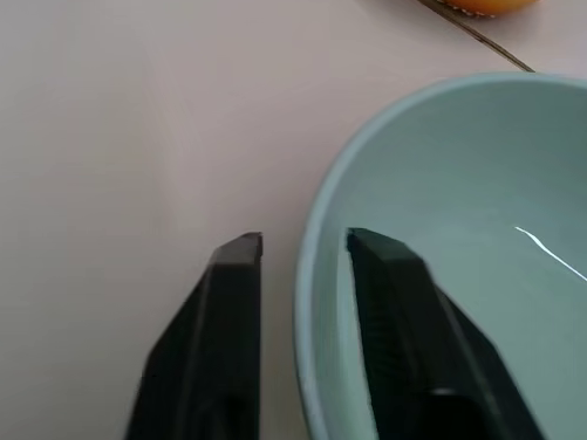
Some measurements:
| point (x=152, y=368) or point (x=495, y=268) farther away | Point (x=495, y=268) |
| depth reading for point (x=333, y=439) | 71 mm |
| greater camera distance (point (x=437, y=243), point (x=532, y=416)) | Point (x=437, y=243) |
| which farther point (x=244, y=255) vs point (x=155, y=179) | Point (x=155, y=179) |
